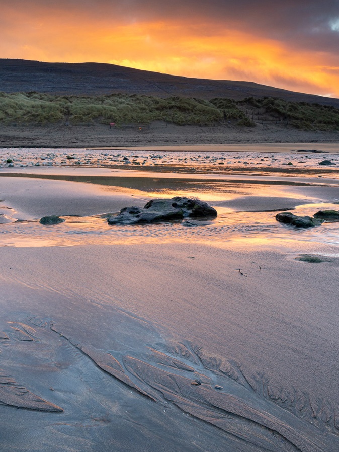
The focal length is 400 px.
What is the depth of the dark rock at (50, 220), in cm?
465.6
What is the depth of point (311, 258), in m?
3.436
